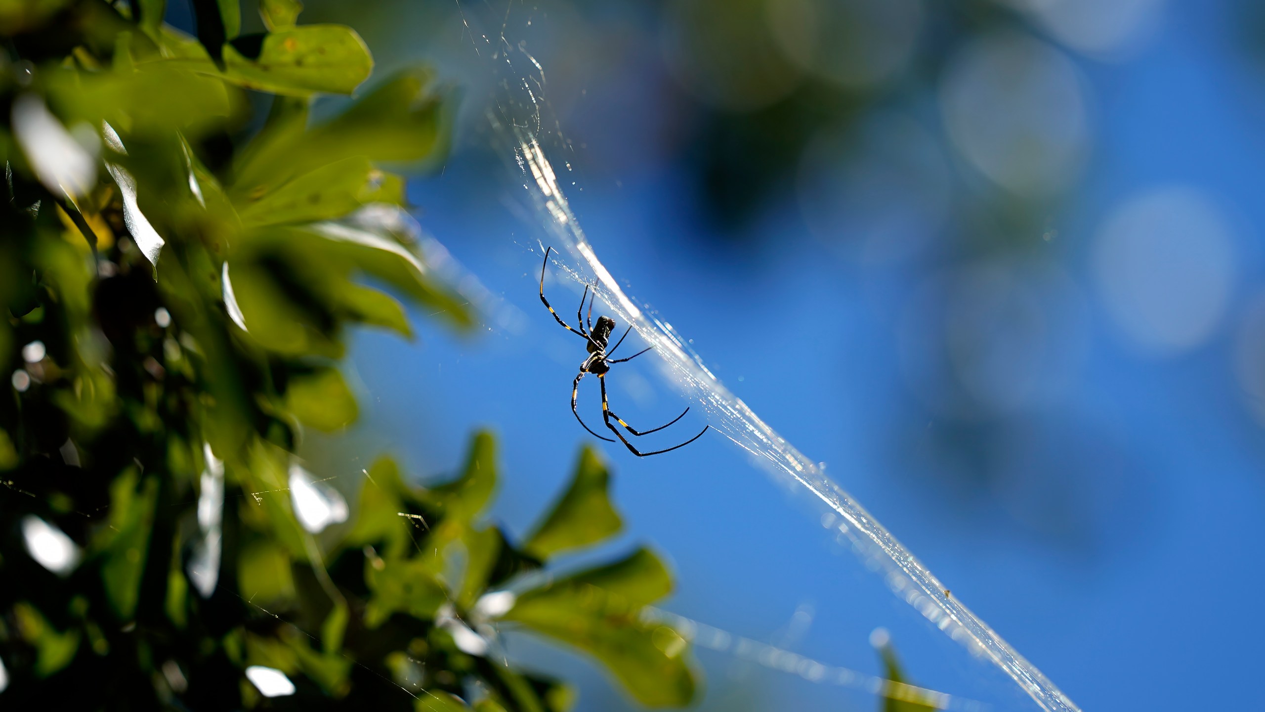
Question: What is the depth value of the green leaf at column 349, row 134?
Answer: 31.6cm

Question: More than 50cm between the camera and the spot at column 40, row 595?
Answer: no

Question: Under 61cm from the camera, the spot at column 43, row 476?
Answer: yes

